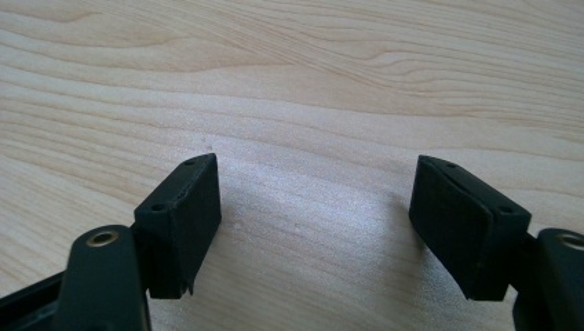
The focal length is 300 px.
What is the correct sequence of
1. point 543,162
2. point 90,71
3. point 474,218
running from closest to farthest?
point 474,218, point 543,162, point 90,71

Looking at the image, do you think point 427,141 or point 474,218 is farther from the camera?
point 427,141

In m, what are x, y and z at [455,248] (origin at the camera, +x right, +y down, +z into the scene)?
(0.040, 0.020, 0.072)

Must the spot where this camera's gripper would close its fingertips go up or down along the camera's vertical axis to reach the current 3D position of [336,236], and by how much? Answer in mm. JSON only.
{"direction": "down", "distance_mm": 18}

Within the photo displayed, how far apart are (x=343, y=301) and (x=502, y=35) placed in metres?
0.15

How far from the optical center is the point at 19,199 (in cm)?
10.7

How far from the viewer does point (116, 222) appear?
0.10 m

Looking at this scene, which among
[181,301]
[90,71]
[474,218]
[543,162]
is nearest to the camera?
[474,218]

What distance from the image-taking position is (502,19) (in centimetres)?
15.6

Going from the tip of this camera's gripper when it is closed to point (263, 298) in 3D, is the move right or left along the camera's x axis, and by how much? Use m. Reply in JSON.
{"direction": "left", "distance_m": 0.017}

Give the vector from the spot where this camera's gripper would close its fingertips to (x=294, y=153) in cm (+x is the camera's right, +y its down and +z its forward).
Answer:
(-0.8, -1.1, 0.4)

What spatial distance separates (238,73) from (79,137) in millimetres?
71

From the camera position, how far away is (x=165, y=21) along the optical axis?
0.15m

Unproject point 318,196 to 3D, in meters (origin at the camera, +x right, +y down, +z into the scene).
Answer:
(0.010, 0.011, 0.108)

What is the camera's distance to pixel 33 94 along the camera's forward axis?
0.428 ft

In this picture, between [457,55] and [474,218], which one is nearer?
[474,218]

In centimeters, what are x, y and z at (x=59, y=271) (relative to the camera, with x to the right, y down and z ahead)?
(-7.4, 3.4, 9.5)

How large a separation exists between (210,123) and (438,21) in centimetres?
12.9

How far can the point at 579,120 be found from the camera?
0.12 metres

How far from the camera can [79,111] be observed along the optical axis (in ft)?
0.41

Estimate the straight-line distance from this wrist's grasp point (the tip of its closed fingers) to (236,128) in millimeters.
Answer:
39

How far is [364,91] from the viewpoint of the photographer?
0.433 feet

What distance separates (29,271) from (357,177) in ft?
0.37

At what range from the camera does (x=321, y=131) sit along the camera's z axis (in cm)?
12.1

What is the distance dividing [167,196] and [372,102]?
3.71 inches

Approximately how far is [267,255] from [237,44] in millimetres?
102

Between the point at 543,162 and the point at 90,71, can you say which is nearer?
the point at 543,162
